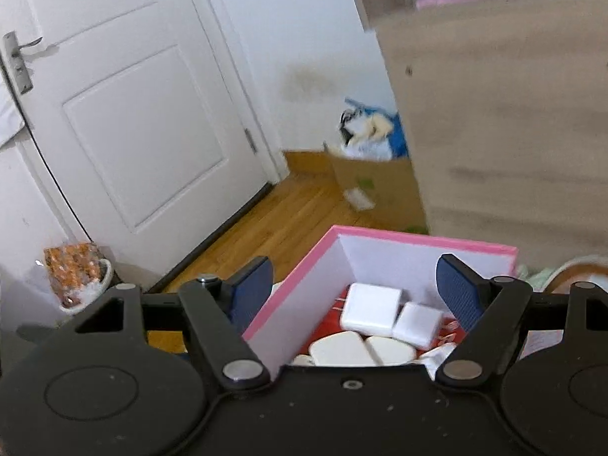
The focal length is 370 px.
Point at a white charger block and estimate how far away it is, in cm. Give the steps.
Position in the image: (372, 307)
Edges: (344, 303), (396, 315)
Span in the image = √((396 - 344)² + (315 - 303)²) = 53 px
Real span ≈ 5.5 cm
Depth = focal length · real span / span in the image = 370 · 5.5 / 53 = 38.4 cm
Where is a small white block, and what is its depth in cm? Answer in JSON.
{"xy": [388, 351], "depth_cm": 33.2}
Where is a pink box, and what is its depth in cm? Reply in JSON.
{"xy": [350, 255], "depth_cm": 42.6}
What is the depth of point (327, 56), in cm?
119.8
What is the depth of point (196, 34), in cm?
123.6
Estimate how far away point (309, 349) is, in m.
0.332
